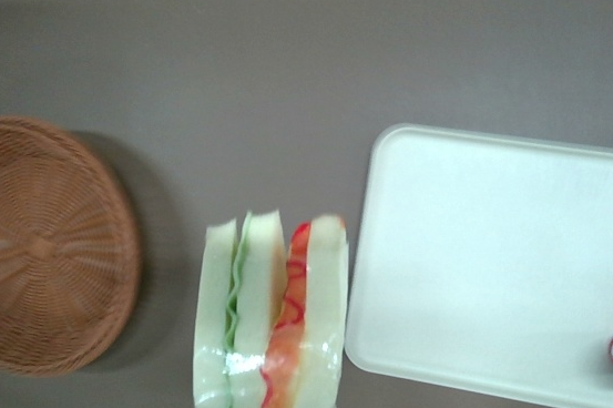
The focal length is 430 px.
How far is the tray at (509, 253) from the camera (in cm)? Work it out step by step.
True size: about 26.8 cm
Edges: (510, 398), (541, 142)
Size in the image = sqrt((541 - 510)^2 + (398 - 142)^2) = 258 px
Depth = focal length * true size / size in the image = 430 * 26.8 / 258 = 44.7 cm
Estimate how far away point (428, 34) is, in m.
0.43
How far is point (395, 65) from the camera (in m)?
0.44
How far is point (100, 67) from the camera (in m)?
0.49
